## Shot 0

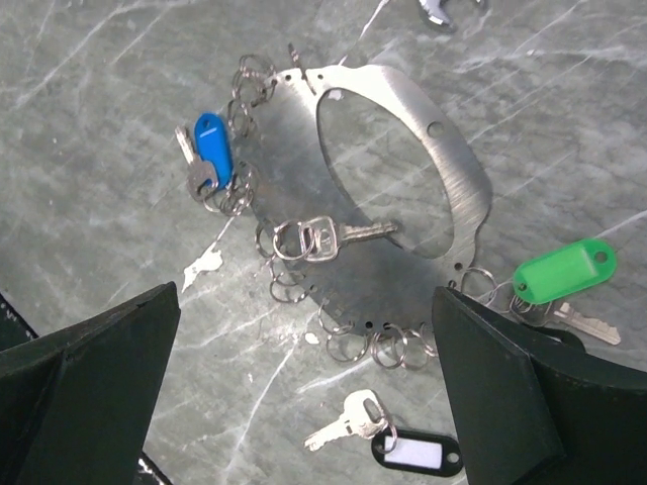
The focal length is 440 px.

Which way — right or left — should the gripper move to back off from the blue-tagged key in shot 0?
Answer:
Right
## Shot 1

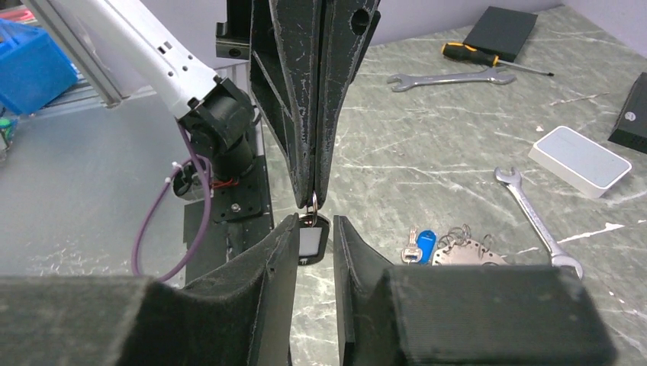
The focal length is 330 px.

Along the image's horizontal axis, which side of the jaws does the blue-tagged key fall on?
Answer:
Right
